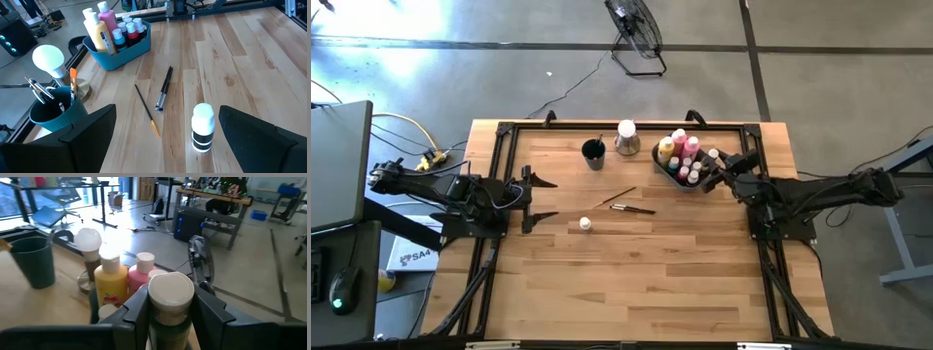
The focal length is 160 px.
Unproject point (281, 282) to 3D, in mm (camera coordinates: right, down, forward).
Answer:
(1705, 263, 2100)

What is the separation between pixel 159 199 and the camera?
11.844ft

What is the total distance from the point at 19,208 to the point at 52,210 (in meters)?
1.17

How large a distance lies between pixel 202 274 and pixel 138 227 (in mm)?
2067

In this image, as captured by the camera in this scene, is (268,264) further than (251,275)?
Yes

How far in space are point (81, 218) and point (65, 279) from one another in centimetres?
333.2

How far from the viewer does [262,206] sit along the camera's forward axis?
520.9cm

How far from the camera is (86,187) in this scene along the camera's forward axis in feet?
7.76

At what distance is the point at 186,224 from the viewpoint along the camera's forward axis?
2.80 metres

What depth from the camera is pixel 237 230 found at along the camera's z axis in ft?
9.08

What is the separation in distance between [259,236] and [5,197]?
5284 mm

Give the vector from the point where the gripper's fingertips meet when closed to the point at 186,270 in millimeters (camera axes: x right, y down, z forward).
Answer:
(379, 71, 1961)

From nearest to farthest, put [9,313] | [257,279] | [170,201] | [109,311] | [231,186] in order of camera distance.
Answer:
[109,311], [9,313], [257,279], [231,186], [170,201]

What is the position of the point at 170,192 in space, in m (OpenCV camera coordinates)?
(0.289, -1.469, 3.221)

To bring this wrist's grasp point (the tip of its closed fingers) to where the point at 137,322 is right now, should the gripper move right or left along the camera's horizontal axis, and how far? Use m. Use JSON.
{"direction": "left", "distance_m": 0.018}

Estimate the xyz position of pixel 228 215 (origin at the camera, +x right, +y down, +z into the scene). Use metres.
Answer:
(1.255, -0.826, 2.711)

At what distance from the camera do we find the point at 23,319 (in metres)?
0.30

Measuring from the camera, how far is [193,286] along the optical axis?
92mm

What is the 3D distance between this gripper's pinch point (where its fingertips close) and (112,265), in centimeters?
13.7

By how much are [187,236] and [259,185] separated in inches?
146.33

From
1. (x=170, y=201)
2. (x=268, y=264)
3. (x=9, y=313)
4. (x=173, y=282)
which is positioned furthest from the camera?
(x=170, y=201)

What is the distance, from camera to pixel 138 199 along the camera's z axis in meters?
5.44

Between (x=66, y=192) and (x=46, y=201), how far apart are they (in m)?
0.54

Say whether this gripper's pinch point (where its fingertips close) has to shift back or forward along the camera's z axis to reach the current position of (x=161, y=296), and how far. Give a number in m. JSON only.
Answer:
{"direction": "back", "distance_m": 0.022}

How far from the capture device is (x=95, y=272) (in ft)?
0.76

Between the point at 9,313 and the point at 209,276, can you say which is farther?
the point at 209,276

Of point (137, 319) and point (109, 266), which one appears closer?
point (137, 319)
